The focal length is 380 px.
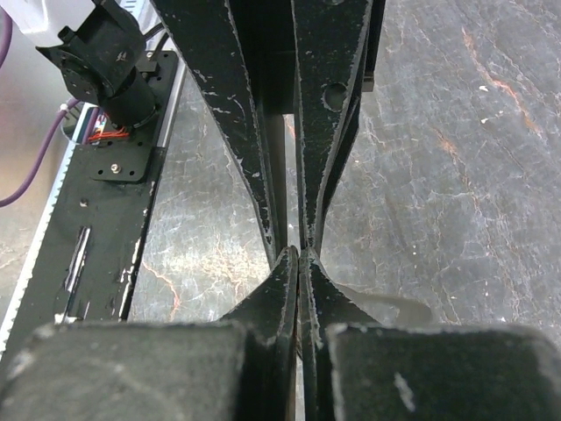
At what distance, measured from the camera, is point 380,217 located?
0.400 m

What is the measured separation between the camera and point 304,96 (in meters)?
0.119

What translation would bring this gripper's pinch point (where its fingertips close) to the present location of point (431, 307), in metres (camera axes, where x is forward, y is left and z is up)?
(0.208, -0.139, -0.076)

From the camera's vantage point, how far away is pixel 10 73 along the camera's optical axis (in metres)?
0.562

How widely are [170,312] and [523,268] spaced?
0.357m

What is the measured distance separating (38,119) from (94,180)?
5.56 inches

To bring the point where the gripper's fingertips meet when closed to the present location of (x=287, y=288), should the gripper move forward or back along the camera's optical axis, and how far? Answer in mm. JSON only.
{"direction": "back", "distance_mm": 49}

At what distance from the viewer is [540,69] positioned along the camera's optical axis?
1.450 ft

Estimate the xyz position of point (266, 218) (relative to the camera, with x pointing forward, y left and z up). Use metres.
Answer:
(0.147, 0.005, -0.003)

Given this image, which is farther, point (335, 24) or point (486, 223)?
point (486, 223)

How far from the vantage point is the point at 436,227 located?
38.6cm

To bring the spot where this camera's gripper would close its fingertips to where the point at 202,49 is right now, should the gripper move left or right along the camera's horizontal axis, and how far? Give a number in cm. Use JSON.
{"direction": "left", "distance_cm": 3.0}

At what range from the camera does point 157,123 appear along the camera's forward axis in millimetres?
478

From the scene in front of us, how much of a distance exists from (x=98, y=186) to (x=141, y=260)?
0.113m

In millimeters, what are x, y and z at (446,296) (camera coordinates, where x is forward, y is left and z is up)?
(359, -162, -84)

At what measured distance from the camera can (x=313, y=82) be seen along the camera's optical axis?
11.6 cm

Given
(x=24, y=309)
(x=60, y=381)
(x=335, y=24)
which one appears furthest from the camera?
(x=24, y=309)

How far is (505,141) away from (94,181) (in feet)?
1.577

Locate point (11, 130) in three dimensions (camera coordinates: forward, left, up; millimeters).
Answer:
(518, 353, 106)

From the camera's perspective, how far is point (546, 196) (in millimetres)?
382

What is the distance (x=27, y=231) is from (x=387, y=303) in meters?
0.412

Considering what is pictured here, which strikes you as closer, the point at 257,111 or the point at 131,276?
the point at 257,111

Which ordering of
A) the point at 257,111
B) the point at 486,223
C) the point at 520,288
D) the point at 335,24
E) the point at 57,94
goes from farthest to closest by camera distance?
1. the point at 57,94
2. the point at 486,223
3. the point at 520,288
4. the point at 257,111
5. the point at 335,24

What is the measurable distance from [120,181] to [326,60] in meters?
0.397

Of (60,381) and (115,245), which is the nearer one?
(60,381)

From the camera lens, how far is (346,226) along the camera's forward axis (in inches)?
15.77

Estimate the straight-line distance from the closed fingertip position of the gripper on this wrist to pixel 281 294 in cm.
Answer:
5.3
